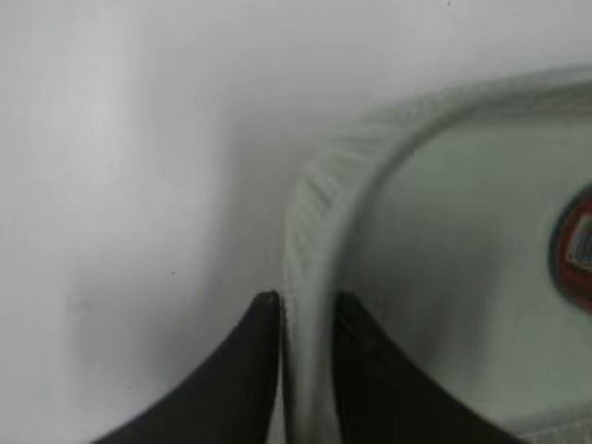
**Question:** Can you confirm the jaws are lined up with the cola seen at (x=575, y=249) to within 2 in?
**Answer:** No.

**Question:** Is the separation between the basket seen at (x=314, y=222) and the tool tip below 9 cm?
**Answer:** Yes.

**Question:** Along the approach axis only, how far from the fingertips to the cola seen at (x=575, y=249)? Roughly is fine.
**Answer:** It's 0.06 m.

